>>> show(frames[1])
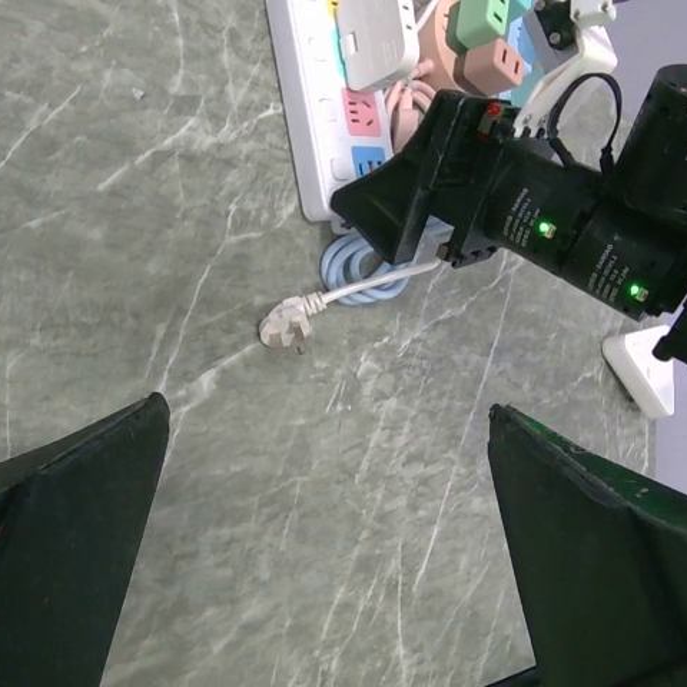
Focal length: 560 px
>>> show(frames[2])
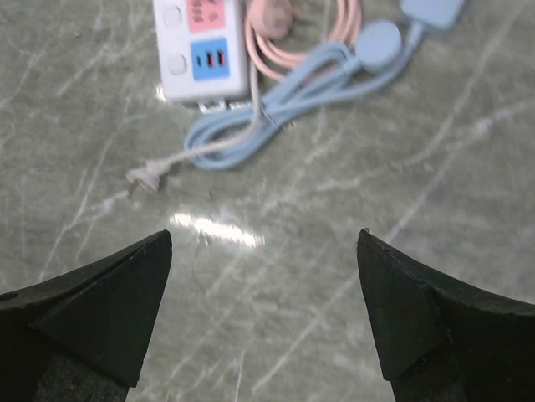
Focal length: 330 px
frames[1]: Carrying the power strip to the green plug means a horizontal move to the right in the frame.
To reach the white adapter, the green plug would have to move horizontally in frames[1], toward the left.
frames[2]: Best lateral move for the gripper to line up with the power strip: left.
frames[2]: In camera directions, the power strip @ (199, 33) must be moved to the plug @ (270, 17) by 6.3 centimeters right, 0.8 centimeters up and 1.0 centimeters back.
